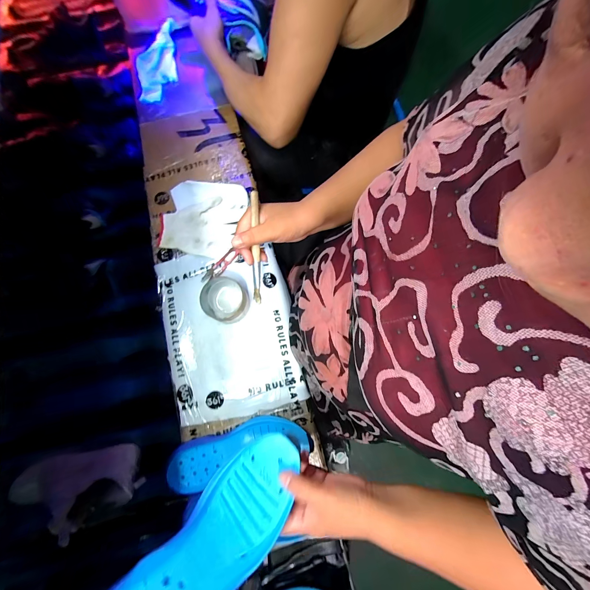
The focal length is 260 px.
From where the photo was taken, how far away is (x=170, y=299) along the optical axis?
1.757ft

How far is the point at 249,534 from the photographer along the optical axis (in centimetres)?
28.0

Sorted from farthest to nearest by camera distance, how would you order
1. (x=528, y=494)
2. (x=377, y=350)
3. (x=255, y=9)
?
(x=255, y=9)
(x=377, y=350)
(x=528, y=494)

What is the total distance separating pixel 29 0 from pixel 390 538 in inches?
65.08

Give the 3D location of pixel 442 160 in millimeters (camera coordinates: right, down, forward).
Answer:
(120, -109, 210)

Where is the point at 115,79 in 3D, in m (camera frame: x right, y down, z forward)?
(-0.513, -0.619, 0.745)

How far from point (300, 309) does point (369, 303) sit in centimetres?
17.2

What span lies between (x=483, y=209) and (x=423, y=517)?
32.9 centimetres

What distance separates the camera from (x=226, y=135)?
0.65m

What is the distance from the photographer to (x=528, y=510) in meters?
0.16

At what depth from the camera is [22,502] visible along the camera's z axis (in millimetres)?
490

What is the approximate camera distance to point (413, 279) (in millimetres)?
212

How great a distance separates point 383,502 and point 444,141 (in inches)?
14.88

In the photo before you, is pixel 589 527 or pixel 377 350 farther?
pixel 377 350

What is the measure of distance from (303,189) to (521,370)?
0.82 m

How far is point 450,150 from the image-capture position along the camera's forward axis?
8.19 inches

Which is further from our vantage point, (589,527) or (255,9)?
(255,9)

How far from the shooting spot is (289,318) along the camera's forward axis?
521mm

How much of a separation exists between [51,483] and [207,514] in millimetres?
406

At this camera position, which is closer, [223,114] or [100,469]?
[100,469]

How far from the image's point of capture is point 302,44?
404mm

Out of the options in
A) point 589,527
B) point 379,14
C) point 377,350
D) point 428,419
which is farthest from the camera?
point 379,14

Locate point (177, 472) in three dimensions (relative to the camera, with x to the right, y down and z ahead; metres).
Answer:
(-0.202, 0.305, 0.445)
